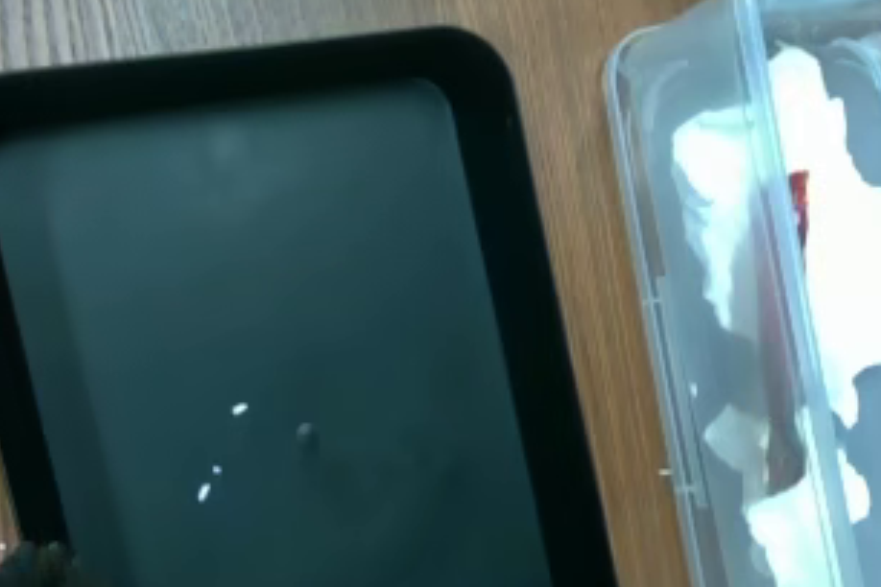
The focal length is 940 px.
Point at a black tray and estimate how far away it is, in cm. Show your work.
Pixel: (240, 220)
Opposite edges: (7, 477), (565, 360)
Size in pixels = √((565 − 7)² + (477 − 360)²) = 570 px
Real size ≈ 19.8 cm
Distance from the camera = focal length × real size / size in pixels = 940 × 19.8 / 570 = 32.7 cm
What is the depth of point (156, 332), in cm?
32.6
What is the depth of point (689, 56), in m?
0.366
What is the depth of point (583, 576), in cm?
37.6
